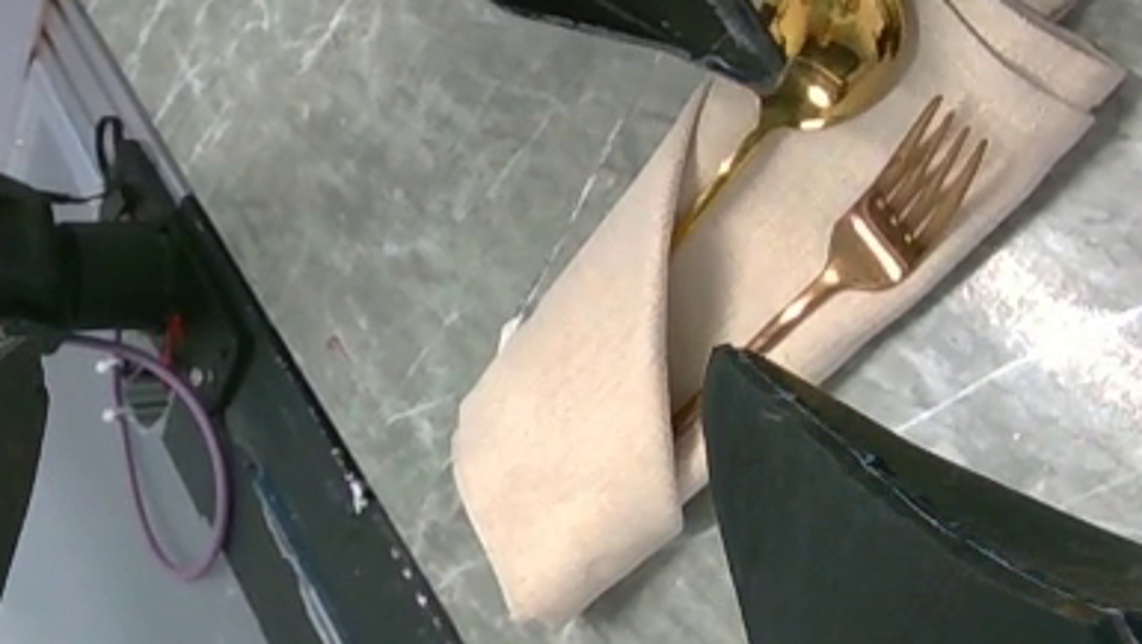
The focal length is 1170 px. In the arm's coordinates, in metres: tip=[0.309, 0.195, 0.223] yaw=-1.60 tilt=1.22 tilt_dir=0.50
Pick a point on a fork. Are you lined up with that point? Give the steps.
Fork: pixel (903, 218)
Spot straight below the gripper: (1123, 344)
Offset right in the picture ≈ -0.043 m
Offset up in the picture ≈ 0.032 m
Picture right, in the arm's axes = (cos(yaw), sin(yaw)) = (cos(-1.60), sin(-1.60)) = (-0.029, -1.000)
Picture up, in the arm's axes = (-sin(yaw), cos(yaw)) = (1.000, -0.029)
Move = offset right × picture right + offset up × picture up = -0.043 × (-0.029, -1.000) + 0.032 × (1.000, -0.029) = (0.033, 0.042) m
Goal = tip + move = (0.309, 0.195) + (0.033, 0.042) = (0.342, 0.237) m
Distance to move = √(0.033² + 0.042²) = 0.053 m
Lined up (within 0.02 m)? 0.053 ≥ 0.02, so no
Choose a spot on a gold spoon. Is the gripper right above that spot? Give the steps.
Gold spoon: pixel (837, 13)
Spot straight below the gripper: (1123, 344)
Offset right in the picture ≈ -0.048 m
Offset up in the picture ≈ 0.084 m
Picture right, in the arm's axes = (cos(yaw), sin(yaw)) = (cos(-1.60), sin(-1.60)) = (-0.029, -1.000)
Picture up, in the arm's axes = (-sin(yaw), cos(yaw)) = (1.000, -0.029)
Move = offset right × picture right + offset up × picture up = -0.048 × (-0.029, -1.000) + 0.084 × (1.000, -0.029) = (0.085, 0.046) m
Goal = tip + move = (0.309, 0.195) + (0.085, 0.046) = (0.394, 0.241) m
Distance to move = √(0.085² + 0.046²) = 0.097 m
Lined up (within 0.02 m)? 0.097 ≥ 0.02, so no
